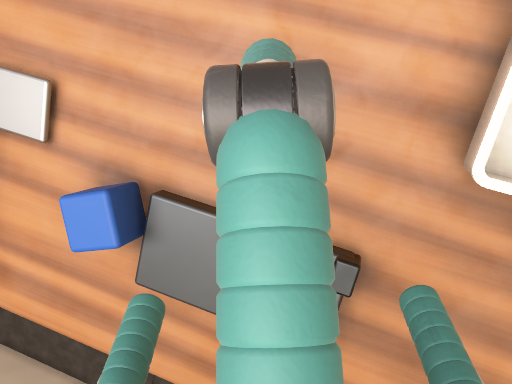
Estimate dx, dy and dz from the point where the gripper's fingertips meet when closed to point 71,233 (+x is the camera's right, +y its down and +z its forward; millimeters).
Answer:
(-161, 19, 197)

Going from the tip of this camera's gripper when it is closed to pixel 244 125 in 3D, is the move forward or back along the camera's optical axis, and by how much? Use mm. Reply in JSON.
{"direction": "back", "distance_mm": 86}

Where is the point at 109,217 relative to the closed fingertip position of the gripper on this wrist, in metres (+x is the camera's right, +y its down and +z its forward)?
(-0.125, 0.005, 0.185)

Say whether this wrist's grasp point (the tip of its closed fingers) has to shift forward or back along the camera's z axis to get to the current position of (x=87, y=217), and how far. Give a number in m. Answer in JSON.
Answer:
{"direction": "forward", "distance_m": 0.190}

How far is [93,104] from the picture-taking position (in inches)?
14.11

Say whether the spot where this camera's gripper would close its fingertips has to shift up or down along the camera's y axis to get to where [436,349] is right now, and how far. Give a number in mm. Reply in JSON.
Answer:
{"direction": "down", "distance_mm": 32}

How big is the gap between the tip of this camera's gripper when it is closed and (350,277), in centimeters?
18.4

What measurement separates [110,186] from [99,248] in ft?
0.176

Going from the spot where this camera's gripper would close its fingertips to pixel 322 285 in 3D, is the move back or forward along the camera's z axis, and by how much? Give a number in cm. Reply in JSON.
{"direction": "back", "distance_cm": 9.0}

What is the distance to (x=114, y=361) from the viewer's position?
12.3 cm

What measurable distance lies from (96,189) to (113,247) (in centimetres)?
5.2

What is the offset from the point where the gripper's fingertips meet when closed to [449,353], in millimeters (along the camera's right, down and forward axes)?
(50, 32, -14)

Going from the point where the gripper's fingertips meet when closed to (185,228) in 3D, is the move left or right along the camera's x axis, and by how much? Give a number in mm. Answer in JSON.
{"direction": "left", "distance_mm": 67}

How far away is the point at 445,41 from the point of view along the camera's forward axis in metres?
0.275

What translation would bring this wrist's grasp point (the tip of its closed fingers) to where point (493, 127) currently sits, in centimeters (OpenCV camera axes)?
(13.5, -5.5, 10.5)

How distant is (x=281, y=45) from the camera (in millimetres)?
90

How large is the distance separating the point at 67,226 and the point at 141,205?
0.206ft

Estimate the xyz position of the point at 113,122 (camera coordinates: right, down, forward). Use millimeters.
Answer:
(-129, -63, 356)

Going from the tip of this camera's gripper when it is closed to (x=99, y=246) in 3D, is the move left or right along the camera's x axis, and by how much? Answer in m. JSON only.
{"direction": "left", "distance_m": 0.136}

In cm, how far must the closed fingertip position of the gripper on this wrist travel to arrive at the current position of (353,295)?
21.8
